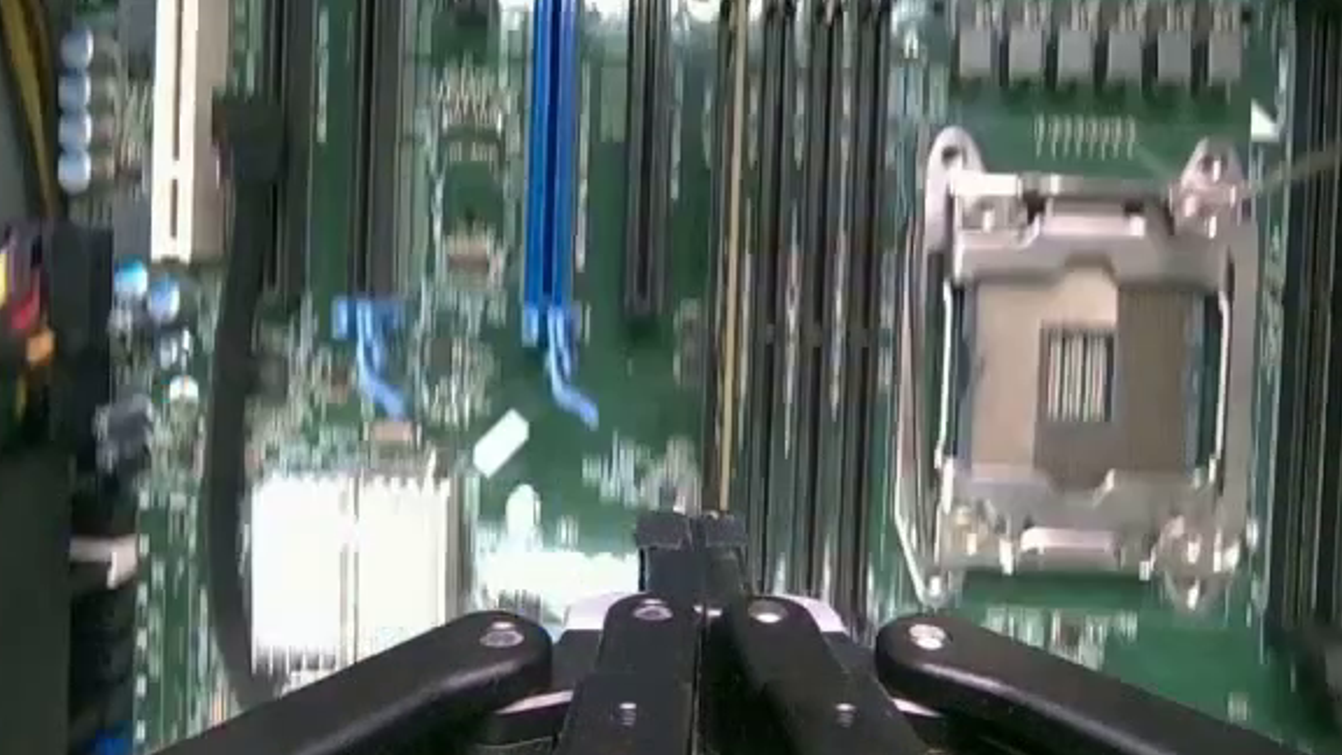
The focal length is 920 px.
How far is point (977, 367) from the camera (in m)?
0.201
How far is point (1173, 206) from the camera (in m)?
0.197
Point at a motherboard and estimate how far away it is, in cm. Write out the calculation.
Location: (793, 103)
Endpoints: (113, 228), (1322, 224)
Apparent span = sqrt((1322 - 113)^2 + (228 - 224)^2) = 1209 px
Physical span: about 27.1 cm
Distance = focal length * physical span / apparent span = 920 * 27.1 / 1209 = 20.6 cm
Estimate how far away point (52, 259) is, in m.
0.193
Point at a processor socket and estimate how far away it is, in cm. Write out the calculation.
Location: (1079, 322)
Endpoints: (1069, 572), (1082, 178)
Apparent span = sqrt((1082 - 1069)^2 + (572 - 178)^2) = 394 px
Physical span: about 8.6 cm
Distance = focal length * physical span / apparent span = 920 * 8.6 / 394 = 20.1 cm
